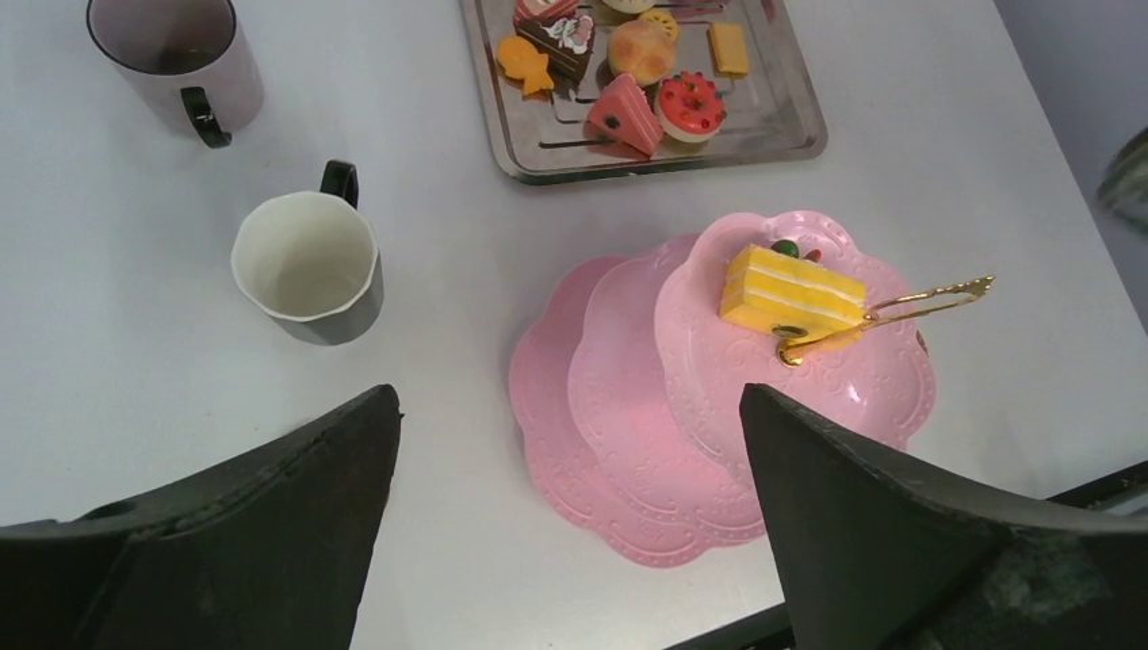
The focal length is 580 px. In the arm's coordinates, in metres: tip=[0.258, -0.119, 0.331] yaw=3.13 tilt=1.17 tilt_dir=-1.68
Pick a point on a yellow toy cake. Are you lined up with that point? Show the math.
Yellow toy cake: at (795, 301)
Where the gripper would land if it went straight down: (480, 463)
Error right in the picture ~ 0.132 m
Error up in the picture ~ 0.066 m
Picture right, in the arm's axes = (cos(yaw), sin(yaw)) = (cos(3.13), sin(3.13)) = (-1.000, 0.012)
Picture up, in the arm's axes = (-sin(yaw), cos(yaw)) = (-0.012, -1.000)
Move = error right * picture right + error up * picture up = 0.132 * (-1.000, 0.012) + 0.066 * (-0.012, -1.000) = (-0.133, -0.064) m
Target = tip + move = (0.258, -0.119) + (-0.133, -0.064) = (0.125, -0.183) m
Distance to move = sqrt((-0.133)**2 + (-0.064)**2) = 0.148 m
Lined up (within 0.02 m)? 0.148 >= 0.02, so no
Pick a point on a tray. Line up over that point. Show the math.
Tray: at (547, 155)
Where the gripper would land if it went straight down: (480, 463)
Error right in the picture ~ 0.049 m
Error up in the picture ~ 0.276 m
Picture right, in the arm's axes = (cos(yaw), sin(yaw)) = (cos(3.13), sin(3.13)) = (-1.000, 0.012)
Picture up, in the arm's axes = (-sin(yaw), cos(yaw)) = (-0.012, -1.000)
Move = error right * picture right + error up * picture up = 0.049 * (-1.000, 0.012) + 0.276 * (-0.012, -1.000) = (-0.052, -0.275) m
Target = tip + move = (0.258, -0.119) + (-0.052, -0.275) = (0.206, -0.394) m
Distance to move = sqrt((-0.052)**2 + (-0.275)**2) = 0.280 m
Lined up already (within 0.02 m)? 0.280 >= 0.02, so no
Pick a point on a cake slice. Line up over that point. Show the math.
Cake slice: at (623, 118)
Where the gripper would land if it went straight down: (480, 463)
Error right in the picture ~ 0.113 m
Error up in the picture ~ 0.306 m
Picture right, in the arm's axes = (cos(yaw), sin(yaw)) = (cos(3.13), sin(3.13)) = (-1.000, 0.012)
Picture up, in the arm's axes = (-sin(yaw), cos(yaw)) = (-0.012, -1.000)
Move = error right * picture right + error up * picture up = 0.113 * (-1.000, 0.012) + 0.306 * (-0.012, -1.000) = (-0.117, -0.305) m
Target = tip + move = (0.258, -0.119) + (-0.117, -0.305) = (0.141, -0.424) m
Distance to move = sqrt((-0.117)**2 + (-0.305)**2) = 0.327 m
Lined up already (within 0.02 m)? 0.327 >= 0.02, so no
